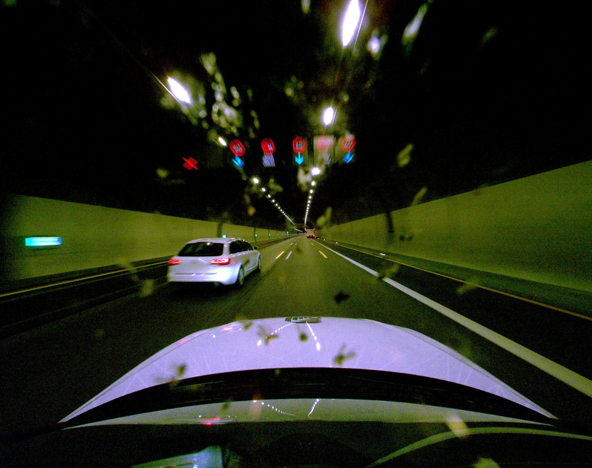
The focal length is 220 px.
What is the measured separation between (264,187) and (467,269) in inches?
938

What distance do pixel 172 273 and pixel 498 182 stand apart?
9.89 m

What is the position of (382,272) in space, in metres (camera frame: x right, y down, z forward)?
(3.17, 1.53, 8.52)

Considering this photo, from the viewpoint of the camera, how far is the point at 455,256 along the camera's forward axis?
9.47 m

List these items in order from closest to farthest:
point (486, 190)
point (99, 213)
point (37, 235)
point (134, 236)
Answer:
point (486, 190) → point (37, 235) → point (99, 213) → point (134, 236)

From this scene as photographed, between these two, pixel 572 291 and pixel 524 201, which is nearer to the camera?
pixel 572 291

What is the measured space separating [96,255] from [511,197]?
17125mm

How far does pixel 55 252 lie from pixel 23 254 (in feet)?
3.48

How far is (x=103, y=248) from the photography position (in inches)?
439

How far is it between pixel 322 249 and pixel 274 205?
2475 cm

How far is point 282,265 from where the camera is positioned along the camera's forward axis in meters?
11.0

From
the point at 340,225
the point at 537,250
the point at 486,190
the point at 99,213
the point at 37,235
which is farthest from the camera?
the point at 340,225

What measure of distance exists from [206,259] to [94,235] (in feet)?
33.0

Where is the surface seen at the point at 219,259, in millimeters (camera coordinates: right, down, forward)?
(-1875, 625, 5168)

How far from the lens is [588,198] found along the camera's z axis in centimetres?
523

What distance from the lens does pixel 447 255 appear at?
9.97 metres

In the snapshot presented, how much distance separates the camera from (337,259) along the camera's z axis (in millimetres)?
13417

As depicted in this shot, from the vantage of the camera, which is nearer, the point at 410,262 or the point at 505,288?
the point at 505,288

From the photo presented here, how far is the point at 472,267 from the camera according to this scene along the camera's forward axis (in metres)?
8.40

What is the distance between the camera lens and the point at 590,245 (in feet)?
16.9

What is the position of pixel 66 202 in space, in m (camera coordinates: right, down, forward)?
(-9.78, -1.24, 9.25)

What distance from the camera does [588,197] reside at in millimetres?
5220

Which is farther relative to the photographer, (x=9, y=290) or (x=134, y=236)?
(x=134, y=236)
